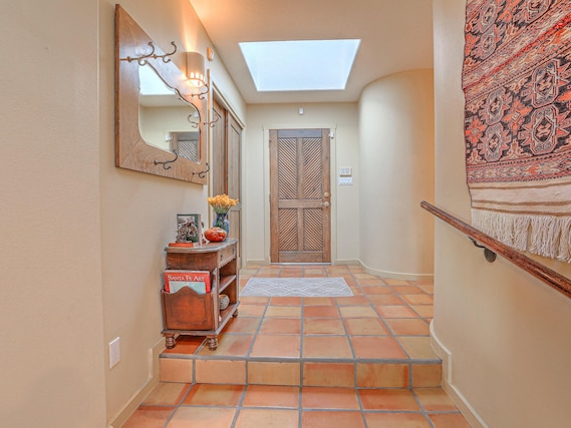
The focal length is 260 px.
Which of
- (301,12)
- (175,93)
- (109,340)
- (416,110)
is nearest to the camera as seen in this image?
(109,340)

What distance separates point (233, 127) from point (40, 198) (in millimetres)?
2912

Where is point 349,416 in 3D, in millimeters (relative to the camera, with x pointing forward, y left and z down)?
(1280, -318, 995)

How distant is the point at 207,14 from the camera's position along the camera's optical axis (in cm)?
216

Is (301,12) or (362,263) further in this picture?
(362,263)

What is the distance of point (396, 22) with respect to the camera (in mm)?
2244

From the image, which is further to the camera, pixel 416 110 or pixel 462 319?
pixel 416 110

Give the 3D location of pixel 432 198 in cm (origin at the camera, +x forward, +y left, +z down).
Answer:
(304, -173, -18)

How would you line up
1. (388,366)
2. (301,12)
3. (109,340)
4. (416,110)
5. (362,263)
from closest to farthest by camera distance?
(109,340)
(388,366)
(301,12)
(416,110)
(362,263)

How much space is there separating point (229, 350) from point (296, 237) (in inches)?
103

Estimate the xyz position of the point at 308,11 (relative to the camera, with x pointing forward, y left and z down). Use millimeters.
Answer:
(2126, -192, -1650)

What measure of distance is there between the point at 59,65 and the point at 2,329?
2.70ft

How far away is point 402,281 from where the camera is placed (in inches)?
121

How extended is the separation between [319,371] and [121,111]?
1.71 m

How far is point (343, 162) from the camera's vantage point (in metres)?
4.03

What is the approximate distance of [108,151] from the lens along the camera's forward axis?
1.20 meters

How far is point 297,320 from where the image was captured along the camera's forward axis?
201cm

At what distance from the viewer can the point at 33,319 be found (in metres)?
0.81

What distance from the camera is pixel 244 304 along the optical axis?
2.38 m

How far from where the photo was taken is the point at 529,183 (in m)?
0.87

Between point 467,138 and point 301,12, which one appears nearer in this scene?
point 467,138

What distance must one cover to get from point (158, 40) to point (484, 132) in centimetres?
184

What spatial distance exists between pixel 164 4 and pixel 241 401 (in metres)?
2.39
